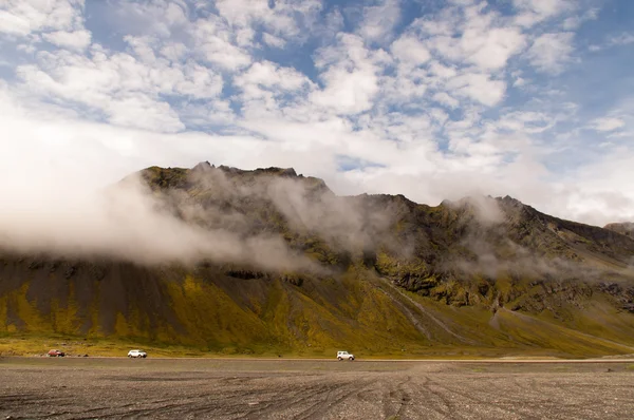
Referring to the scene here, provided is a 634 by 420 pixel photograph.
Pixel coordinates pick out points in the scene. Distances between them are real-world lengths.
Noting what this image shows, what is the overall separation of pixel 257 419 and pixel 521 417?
57.0 feet

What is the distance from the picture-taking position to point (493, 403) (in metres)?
33.7

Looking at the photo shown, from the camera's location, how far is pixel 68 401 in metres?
32.6

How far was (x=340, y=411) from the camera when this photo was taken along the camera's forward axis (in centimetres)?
3064

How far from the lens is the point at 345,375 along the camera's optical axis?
201 ft

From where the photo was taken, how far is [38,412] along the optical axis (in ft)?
92.2

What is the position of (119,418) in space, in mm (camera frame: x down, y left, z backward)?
(13107, 12377, -26547)

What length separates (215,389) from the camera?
41.5m

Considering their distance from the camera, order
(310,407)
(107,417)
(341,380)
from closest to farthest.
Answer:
(107,417) → (310,407) → (341,380)

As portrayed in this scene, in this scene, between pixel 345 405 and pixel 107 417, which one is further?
pixel 345 405

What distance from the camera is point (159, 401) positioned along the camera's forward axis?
110 ft

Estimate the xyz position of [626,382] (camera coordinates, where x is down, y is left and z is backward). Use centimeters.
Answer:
(2083, -3727, -5097)

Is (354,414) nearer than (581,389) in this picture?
Yes

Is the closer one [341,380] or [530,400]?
[530,400]

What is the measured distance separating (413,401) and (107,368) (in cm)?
5419

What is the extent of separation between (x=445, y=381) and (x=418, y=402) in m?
20.4

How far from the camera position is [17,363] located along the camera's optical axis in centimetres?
7669

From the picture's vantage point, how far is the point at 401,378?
190 feet

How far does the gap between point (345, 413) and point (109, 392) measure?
74.7ft

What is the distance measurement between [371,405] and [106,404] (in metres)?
20.0

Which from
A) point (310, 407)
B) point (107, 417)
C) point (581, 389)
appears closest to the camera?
point (107, 417)

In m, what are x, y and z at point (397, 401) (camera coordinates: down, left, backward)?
(16.09, -6.78, -35.47)

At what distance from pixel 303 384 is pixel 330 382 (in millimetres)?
4511
